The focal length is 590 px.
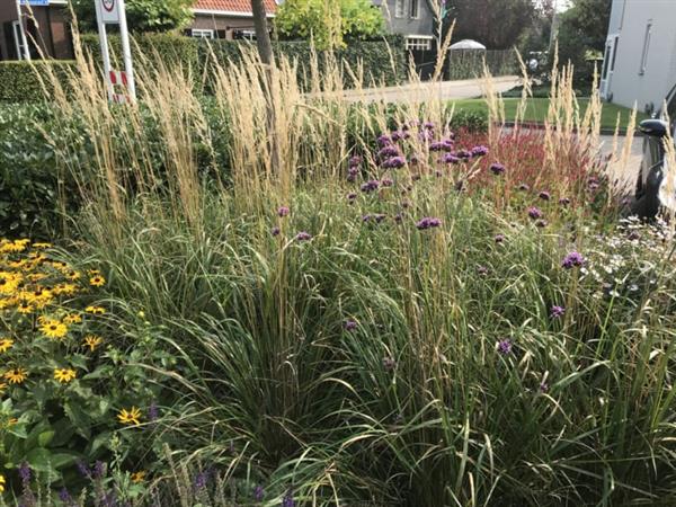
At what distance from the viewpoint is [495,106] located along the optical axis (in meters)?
3.45

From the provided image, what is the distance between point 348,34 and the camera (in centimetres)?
2423

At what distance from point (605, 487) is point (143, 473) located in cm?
146

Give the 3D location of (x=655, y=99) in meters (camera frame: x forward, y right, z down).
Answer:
(17.17, 9.31, -4.51)

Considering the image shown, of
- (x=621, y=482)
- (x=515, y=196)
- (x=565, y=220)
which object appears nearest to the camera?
(x=621, y=482)

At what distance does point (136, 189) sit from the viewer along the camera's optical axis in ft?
14.8

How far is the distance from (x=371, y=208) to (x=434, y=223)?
130 centimetres

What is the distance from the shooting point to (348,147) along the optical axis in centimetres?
552

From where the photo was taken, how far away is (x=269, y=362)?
7.67 feet

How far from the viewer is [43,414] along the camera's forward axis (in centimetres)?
222

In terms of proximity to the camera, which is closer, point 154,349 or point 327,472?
point 327,472

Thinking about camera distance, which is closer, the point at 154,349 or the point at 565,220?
the point at 154,349

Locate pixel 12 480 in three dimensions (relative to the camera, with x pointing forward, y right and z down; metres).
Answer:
(2.04, -1.13, 0.79)

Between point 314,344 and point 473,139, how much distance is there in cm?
420

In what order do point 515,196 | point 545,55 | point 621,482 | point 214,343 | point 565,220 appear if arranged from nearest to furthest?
point 621,482, point 214,343, point 565,220, point 515,196, point 545,55

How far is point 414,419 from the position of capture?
176 cm

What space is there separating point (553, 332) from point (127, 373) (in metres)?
1.62

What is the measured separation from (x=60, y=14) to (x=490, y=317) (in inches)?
940

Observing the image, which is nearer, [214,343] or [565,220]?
[214,343]

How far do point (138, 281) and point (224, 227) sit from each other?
59 centimetres

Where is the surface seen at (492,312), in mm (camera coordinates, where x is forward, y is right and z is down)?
(2146, 568, 217)

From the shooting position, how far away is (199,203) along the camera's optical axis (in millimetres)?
3551

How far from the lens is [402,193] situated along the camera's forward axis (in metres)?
2.41
